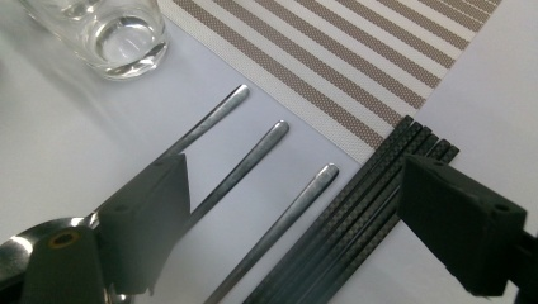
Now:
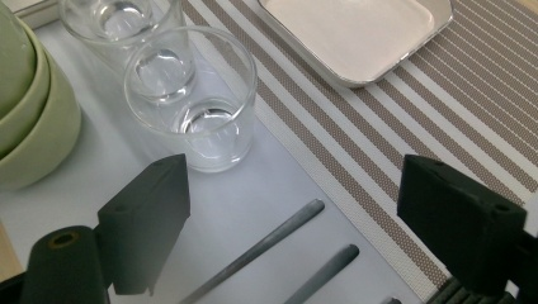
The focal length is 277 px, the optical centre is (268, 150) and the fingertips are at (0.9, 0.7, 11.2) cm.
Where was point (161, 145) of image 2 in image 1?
[71, 61]
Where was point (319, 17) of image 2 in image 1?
out of view
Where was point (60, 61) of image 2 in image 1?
out of view
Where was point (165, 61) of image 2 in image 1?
out of view
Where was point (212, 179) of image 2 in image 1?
[129, 87]
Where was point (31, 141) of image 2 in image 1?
out of view
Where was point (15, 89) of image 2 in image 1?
out of view
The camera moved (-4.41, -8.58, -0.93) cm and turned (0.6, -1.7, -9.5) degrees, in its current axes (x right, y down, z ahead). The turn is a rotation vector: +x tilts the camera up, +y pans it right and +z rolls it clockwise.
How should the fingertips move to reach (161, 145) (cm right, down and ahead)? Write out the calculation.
In image 1: (71, 61)
Lens distortion: small
Corrected for the turn = (71, 61) rotated by (-0.6, 1.7, 9.5) degrees = (100, 36)
Parallax in y = 36 − 145 = -109 px
Pixels from centre = 36 − 150 = -114 px
Depth = (focal length × move down − pixels from centre × move ahead) / parallax = (277 × (-8.58) − (-114) × (-0.93)) / (-109) = (-2376.66 − 106.02) / (-109) = -2482.68 / (-109) = 22.8 cm
Right of the camera = (x − centre x) × depth / focal length = (161 − 268) × 22.8 / 277 = -8.8 cm
Down from the camera = (y − centre y) × depth / focal length = (145 − 150) × 22.8 / 277 = -0.4 cm
From the fingertips = (right, down, depth) − fingertips = (-8.8, -0.4, 22.8) − (0.9, 0.7, 11.2) = (-9.7, -1.1, 11.6) cm
Between the fingers? no
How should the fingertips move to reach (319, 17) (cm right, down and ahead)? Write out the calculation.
In image 1: out of view, so can't triangulate
Estimated depth ≈ 27.7 cm
Right of the camera ≈ 5.1 cm
Down from the camera ≈ -13.5 cm
From the fingertips = (right, down, depth) − fingertips = (5.1, -13.5, 27.7) − (0.9, 0.7, 11.2) = (4.2, -14.2, 16.5) cm
Between the fingers? no
